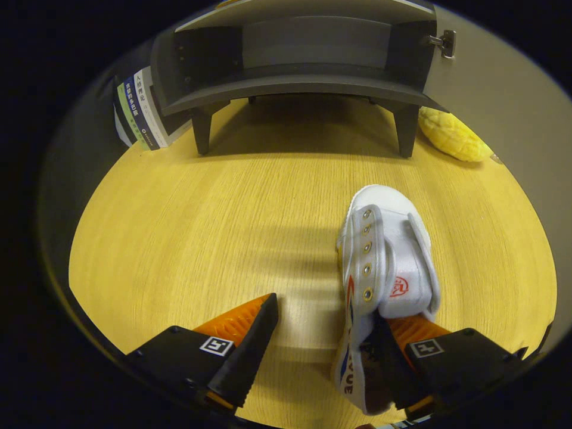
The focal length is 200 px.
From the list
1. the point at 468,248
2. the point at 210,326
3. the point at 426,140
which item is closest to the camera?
the point at 210,326

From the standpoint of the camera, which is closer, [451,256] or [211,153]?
[451,256]

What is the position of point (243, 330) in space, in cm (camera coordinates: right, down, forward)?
(-2.9, 7.5, 9.3)

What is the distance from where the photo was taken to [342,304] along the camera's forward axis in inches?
5.61

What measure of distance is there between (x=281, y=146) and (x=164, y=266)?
23.7 centimetres

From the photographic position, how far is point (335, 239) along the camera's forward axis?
17.7cm

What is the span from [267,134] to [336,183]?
16.2 centimetres

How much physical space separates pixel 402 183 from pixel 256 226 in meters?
0.18

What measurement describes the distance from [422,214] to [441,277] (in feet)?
0.27

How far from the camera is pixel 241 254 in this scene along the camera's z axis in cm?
18.5

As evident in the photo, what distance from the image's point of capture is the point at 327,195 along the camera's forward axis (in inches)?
8.17

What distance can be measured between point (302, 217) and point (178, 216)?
0.16m

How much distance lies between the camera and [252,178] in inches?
9.43

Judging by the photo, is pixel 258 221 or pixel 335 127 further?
pixel 335 127

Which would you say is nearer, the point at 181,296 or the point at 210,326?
the point at 210,326

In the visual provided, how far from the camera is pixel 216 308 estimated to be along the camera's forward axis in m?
0.16

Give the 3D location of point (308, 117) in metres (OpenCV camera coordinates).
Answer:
(0.032, -0.202, 0.314)

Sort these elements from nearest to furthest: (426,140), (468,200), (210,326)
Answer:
(210,326) → (468,200) → (426,140)

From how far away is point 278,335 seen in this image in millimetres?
136

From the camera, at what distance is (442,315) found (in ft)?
0.37

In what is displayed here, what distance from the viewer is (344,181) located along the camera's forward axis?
8.48 inches

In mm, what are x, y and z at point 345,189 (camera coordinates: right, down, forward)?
(66, -33, 209)

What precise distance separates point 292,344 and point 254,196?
0.18 meters
